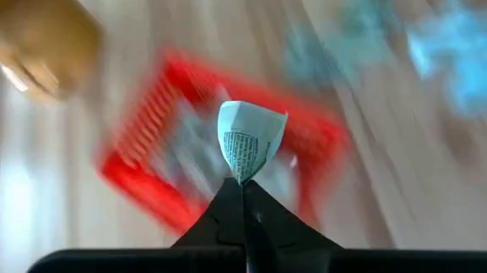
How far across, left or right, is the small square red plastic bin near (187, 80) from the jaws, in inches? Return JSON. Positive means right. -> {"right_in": -1.5}
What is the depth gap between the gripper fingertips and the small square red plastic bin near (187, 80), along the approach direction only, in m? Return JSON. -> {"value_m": 0.145}
